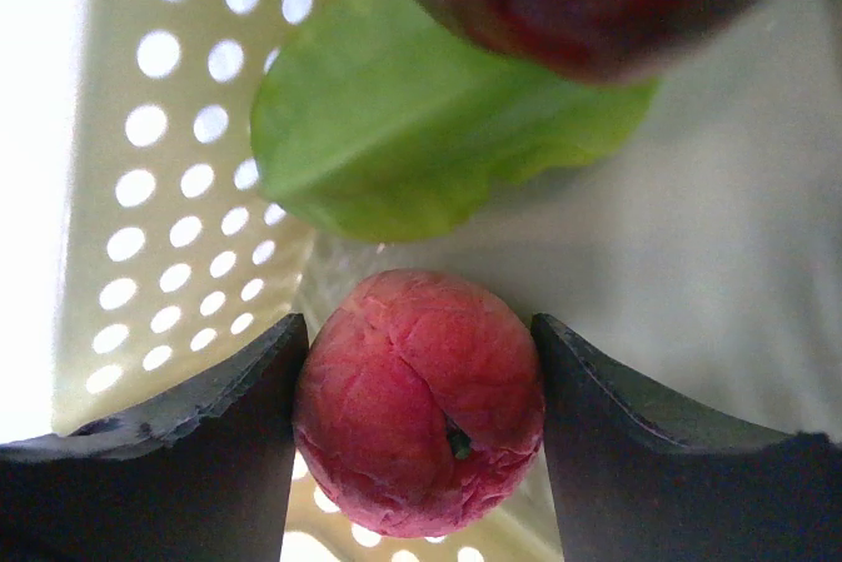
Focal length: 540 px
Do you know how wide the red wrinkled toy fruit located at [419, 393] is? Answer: The red wrinkled toy fruit located at [419, 393] has a width of 5.7 centimeters.
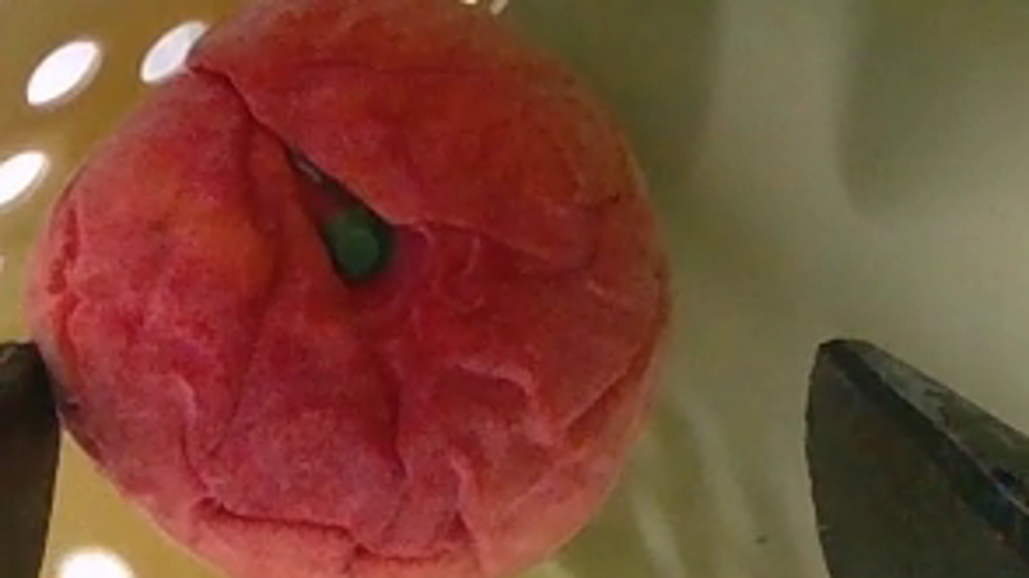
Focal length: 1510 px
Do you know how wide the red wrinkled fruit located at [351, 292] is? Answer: The red wrinkled fruit located at [351, 292] has a width of 5.6 centimeters.
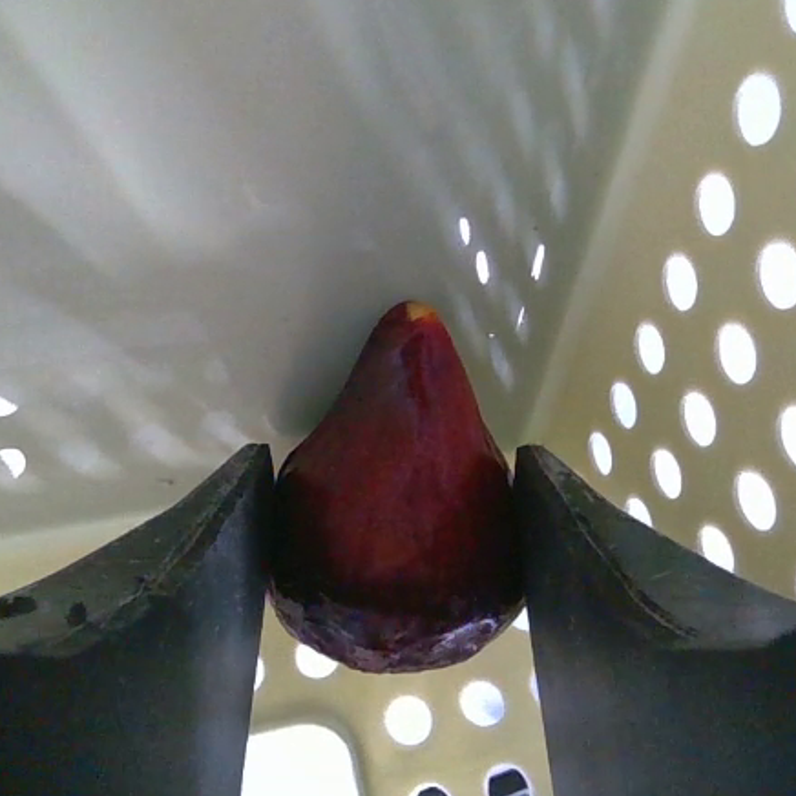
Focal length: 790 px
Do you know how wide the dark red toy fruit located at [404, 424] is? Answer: The dark red toy fruit located at [404, 424] has a width of 3.9 centimeters.
